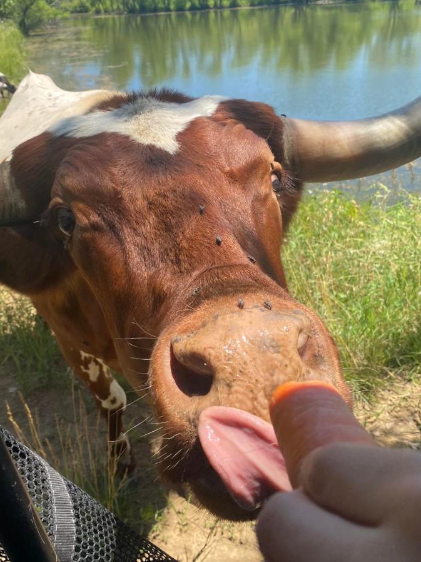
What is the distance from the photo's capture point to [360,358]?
4.16 metres

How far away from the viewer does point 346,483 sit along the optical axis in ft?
2.18

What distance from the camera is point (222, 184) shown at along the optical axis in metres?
2.49

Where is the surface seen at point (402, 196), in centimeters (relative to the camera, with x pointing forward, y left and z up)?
(831, -308, 135)

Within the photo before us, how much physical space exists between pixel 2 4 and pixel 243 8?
1342 inches

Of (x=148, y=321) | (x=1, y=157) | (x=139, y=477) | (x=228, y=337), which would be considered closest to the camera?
(x=228, y=337)

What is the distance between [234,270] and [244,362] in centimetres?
60

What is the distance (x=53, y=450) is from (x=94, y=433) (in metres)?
0.36

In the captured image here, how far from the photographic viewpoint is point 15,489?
860 millimetres

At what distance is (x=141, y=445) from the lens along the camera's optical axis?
4422 millimetres

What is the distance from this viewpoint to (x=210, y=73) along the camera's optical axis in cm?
2666

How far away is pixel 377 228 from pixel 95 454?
13.0ft

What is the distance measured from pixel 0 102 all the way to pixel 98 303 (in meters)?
15.9

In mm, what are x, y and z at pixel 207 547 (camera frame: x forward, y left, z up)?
(3329, 20, -1730)

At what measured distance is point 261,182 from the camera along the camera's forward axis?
8.85 feet

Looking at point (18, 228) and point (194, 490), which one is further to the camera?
point (18, 228)

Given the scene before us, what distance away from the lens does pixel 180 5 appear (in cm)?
6648

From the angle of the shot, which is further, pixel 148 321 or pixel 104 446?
pixel 104 446

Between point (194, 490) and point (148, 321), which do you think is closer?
point (194, 490)

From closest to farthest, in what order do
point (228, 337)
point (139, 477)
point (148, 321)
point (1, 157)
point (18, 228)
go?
point (228, 337), point (148, 321), point (18, 228), point (139, 477), point (1, 157)

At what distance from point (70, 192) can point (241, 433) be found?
1693mm

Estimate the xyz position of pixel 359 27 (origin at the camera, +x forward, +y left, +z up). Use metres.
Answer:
(37.39, -10.61, 18.03)

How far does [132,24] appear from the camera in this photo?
199 feet
